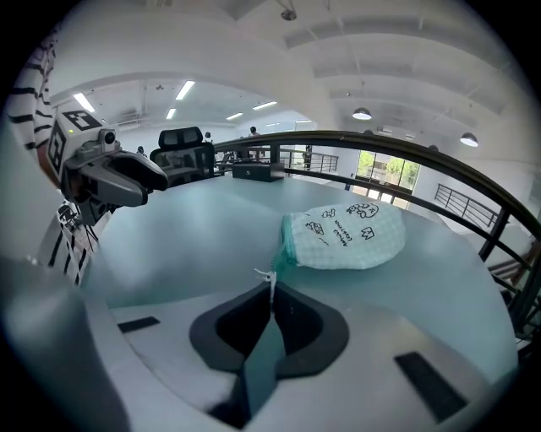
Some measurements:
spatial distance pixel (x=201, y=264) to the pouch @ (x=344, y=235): 8 inches
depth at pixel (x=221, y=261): 7 inches
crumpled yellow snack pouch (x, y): not in frame
